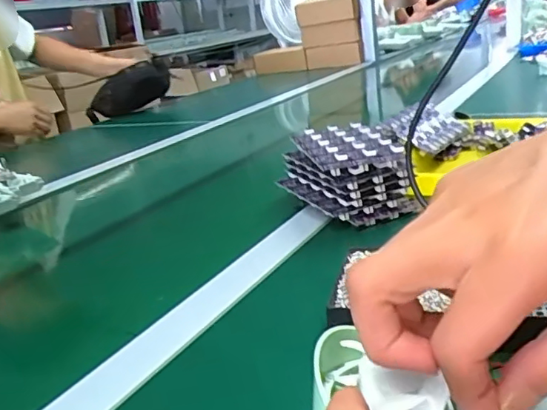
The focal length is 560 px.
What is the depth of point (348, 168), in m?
0.53
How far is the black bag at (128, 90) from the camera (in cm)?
147.1
